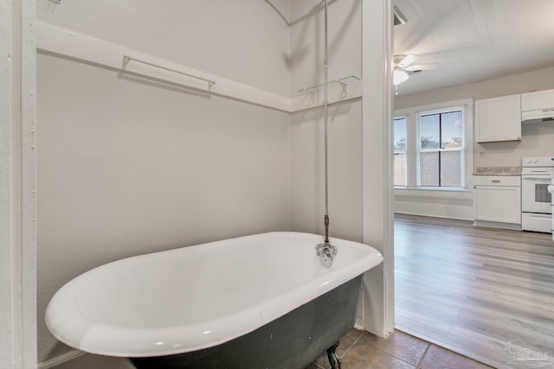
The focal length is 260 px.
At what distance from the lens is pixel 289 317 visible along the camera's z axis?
2.64 ft

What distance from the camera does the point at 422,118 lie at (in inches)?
201

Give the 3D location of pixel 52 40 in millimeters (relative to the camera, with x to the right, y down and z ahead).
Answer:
(-860, -554, 988)

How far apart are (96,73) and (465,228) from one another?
190 inches

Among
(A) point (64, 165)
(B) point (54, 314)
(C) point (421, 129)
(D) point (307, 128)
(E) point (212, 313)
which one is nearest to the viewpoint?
(B) point (54, 314)

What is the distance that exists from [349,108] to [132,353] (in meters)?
1.50

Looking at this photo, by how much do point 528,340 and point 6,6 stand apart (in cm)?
220

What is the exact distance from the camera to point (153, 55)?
1261 millimetres

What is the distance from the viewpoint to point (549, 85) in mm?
3908

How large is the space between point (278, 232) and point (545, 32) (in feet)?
12.8

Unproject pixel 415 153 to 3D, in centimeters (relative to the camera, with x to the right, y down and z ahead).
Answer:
(276, -62, 512)

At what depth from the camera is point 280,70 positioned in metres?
1.90

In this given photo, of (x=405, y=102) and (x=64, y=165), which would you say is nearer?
(x=64, y=165)

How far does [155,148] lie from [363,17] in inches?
52.9

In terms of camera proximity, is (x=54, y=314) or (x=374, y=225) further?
(x=374, y=225)

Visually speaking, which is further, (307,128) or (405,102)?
(405,102)

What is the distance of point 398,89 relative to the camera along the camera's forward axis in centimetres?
486

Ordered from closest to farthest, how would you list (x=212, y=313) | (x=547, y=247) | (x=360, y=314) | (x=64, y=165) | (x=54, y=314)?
(x=54, y=314), (x=64, y=165), (x=212, y=313), (x=360, y=314), (x=547, y=247)

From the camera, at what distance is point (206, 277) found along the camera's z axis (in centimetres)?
125

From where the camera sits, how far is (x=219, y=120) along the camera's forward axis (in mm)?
1531

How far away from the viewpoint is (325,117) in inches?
61.1

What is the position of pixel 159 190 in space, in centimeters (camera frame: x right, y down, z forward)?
(-59, 3, 129)

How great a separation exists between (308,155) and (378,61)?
0.71 meters
